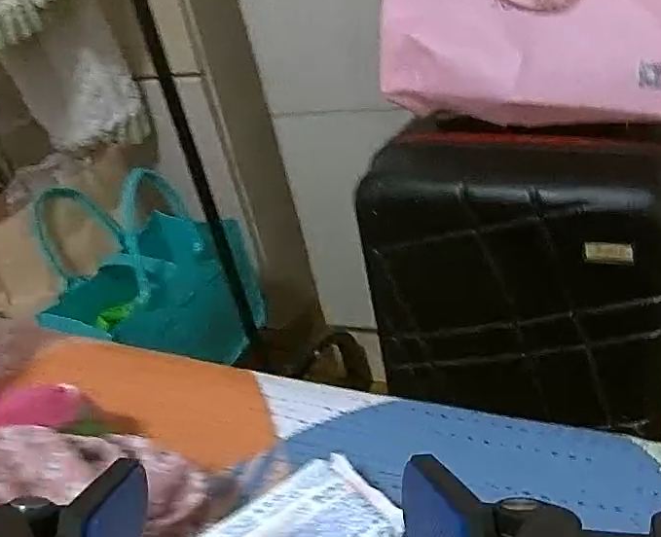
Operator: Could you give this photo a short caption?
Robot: A black quilted suitcase and a teal bag stand behind a colorful orange, white and blue surface.
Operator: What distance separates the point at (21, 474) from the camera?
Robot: Maybe 0.195 m.
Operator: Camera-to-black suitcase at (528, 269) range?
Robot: I'd say 0.699 m.
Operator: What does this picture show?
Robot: It shows a cluttered corner of a room with a teal handled bag, a black quilted case with a pink bag on top, and a colorful surface in front holding pink patterned fabric and a whitish printed item, with dark gripper parts at the bottom edge.
